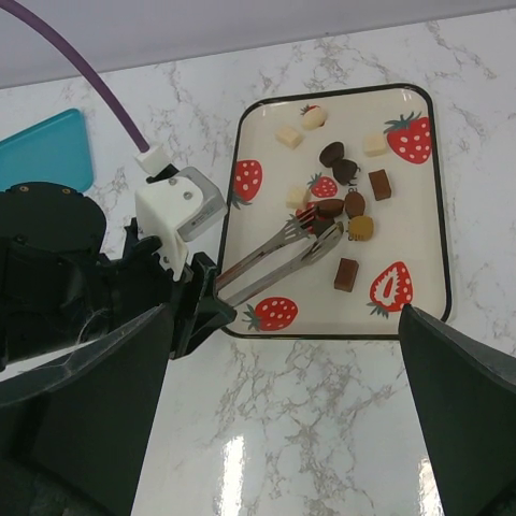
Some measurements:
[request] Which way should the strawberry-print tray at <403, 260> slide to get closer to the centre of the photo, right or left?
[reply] Left.
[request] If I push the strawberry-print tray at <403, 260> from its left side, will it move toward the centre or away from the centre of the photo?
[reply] Away from the centre.
